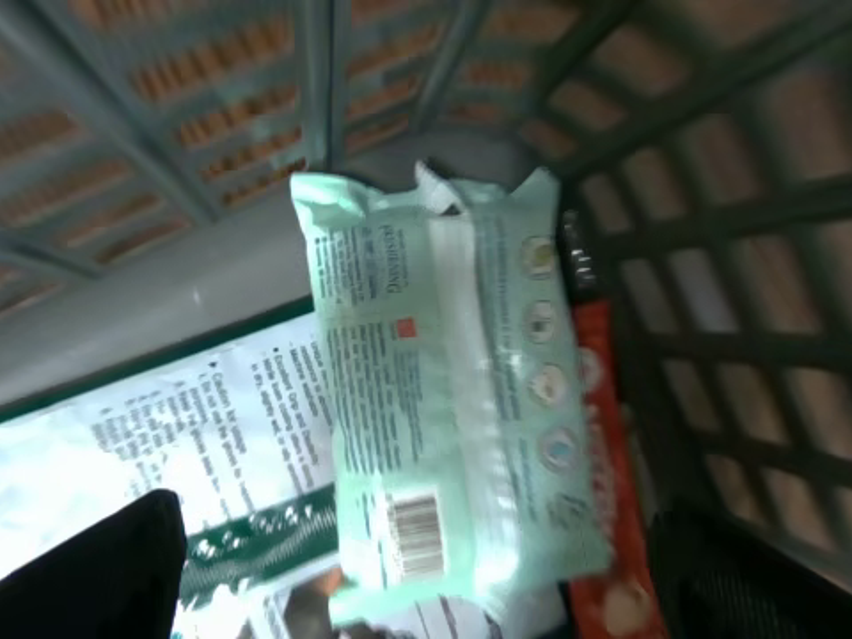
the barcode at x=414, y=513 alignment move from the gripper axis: right: 0.001 metres, down: 0.046 metres
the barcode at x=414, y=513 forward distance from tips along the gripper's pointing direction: 0.049 metres
